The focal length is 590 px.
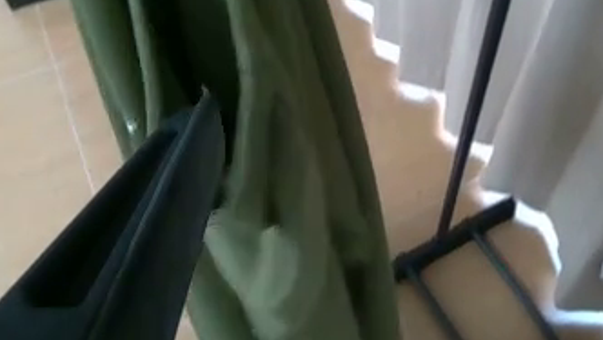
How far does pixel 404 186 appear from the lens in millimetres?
1255

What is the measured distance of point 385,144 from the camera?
131.8 cm

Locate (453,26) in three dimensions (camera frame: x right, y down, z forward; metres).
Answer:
(0.303, -0.286, 1.122)

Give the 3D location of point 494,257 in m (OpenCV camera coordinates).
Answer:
(0.388, 0.174, 1.130)

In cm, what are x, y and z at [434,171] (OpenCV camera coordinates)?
(29.6, 0.3, 125.7)

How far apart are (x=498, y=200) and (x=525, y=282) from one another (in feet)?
0.605

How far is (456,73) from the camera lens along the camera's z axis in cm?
120.4

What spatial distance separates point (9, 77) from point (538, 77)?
130.9 centimetres

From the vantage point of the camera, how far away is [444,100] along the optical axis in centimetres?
132.8

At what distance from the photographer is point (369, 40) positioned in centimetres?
143.6

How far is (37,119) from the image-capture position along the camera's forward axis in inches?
59.33

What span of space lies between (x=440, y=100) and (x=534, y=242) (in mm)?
399

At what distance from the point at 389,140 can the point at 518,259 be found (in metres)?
0.389

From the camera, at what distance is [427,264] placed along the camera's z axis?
3.794ft

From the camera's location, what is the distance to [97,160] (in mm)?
1417

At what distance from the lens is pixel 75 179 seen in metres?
1.399
